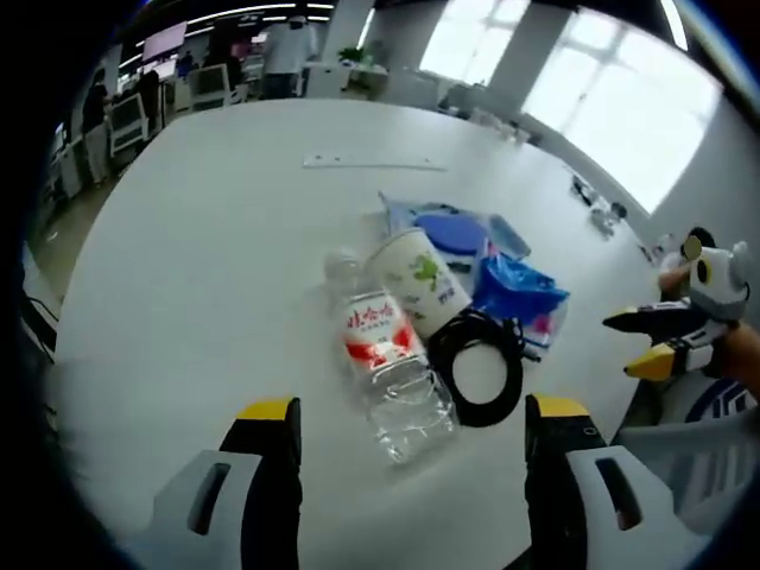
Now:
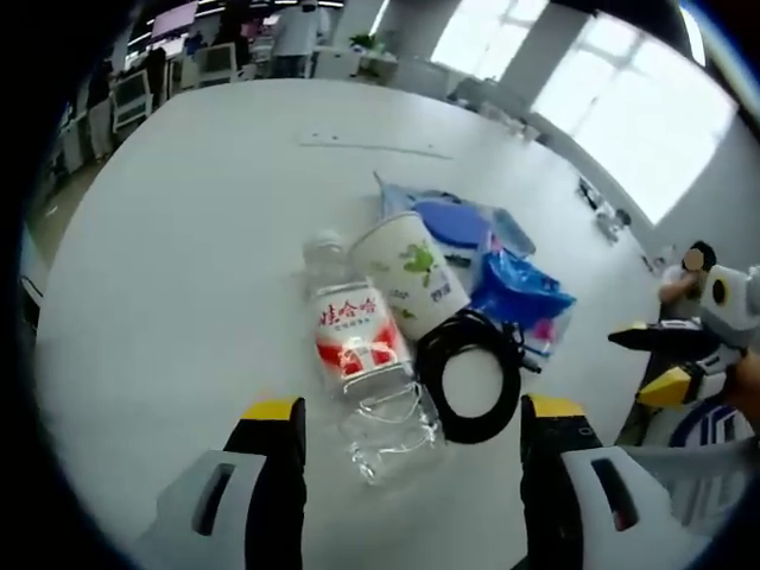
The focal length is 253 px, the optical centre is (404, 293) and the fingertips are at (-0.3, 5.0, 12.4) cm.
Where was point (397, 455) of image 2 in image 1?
[419, 435]
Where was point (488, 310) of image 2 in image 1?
[489, 309]
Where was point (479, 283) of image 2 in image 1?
[479, 285]
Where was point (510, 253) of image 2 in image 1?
[506, 256]
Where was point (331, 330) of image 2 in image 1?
[358, 332]
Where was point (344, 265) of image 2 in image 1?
[362, 277]
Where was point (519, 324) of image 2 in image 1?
[518, 320]
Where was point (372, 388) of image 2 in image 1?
[395, 377]
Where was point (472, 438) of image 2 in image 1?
[482, 423]
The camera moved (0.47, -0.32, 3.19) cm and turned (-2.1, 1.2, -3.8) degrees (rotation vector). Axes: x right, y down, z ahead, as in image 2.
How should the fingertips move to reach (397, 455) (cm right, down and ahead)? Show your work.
Match in image 1: (419, 435)
Lens distortion: too large to triangulate
Estimated depth ≈ 15.0 cm
Right of the camera ≈ -0.5 cm
Down from the camera ≈ 11.3 cm
Offset = (right, down, depth) - fingertips = (-0.5, 11.3, 15.0) - (-0.3, 5.0, 12.4) = (-0.2, 6.3, 2.6) cm
Between the fingers? no
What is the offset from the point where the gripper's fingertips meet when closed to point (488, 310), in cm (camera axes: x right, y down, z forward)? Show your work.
Match in image 1: (489, 309)
Lens distortion: small
Corrected for the turn = (489, 309) rotated by (2.1, -1.2, 3.8) degrees = (482, 305)
Disparity in x = 482 - 488 = -6 px, too small to triangulate
Estimated depth ≈ 24.0 cm
Right of the camera ≈ 8.3 cm
Down from the camera ≈ 1.7 cm
Offset = (right, down, depth) - fingertips = (8.3, 1.7, 24.0) - (-0.3, 5.0, 12.4) = (8.6, -3.3, 11.6) cm
Between the fingers? no
